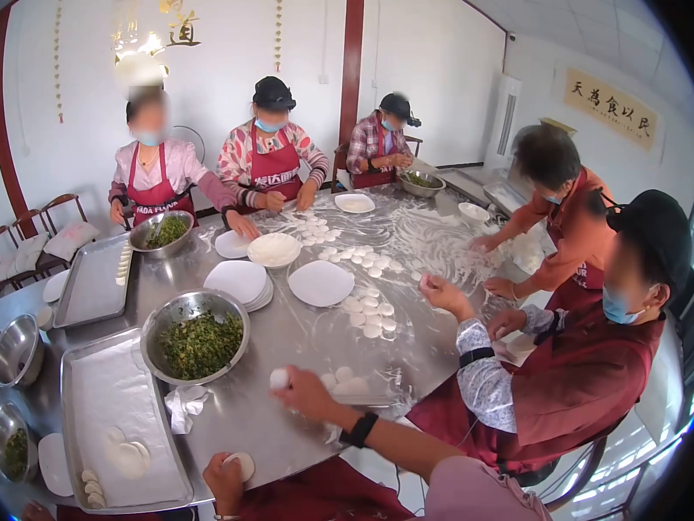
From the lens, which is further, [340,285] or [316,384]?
[340,285]

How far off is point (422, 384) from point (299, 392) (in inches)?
13.44

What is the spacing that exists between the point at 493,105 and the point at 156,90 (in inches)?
300.68

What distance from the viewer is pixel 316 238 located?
1.017 m

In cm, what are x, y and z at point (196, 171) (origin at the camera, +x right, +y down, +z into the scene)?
(-64.7, -38.7, 97.6)

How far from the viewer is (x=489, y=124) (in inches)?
217.94

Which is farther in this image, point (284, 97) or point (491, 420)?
point (284, 97)

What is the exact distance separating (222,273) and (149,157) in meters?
0.686

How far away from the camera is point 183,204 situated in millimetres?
1077

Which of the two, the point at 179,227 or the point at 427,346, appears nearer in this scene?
the point at 427,346

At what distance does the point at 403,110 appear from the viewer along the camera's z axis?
1.350m

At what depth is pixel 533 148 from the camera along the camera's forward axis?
599 mm

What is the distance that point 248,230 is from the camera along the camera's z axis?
93.4cm

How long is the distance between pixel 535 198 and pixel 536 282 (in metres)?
0.402

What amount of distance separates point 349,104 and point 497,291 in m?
2.527

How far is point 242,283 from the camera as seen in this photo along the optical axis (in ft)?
2.315

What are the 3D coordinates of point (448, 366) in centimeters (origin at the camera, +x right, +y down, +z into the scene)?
(28.3, 29.0, 65.5)

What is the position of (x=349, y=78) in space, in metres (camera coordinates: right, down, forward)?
(0.077, -1.972, 2.413)

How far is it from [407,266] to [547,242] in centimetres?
121.9

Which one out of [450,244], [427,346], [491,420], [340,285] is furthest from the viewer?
[450,244]

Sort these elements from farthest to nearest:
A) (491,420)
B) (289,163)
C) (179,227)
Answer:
1. (289,163)
2. (179,227)
3. (491,420)

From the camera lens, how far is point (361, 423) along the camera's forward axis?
1.205ft

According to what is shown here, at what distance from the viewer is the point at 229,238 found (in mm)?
926
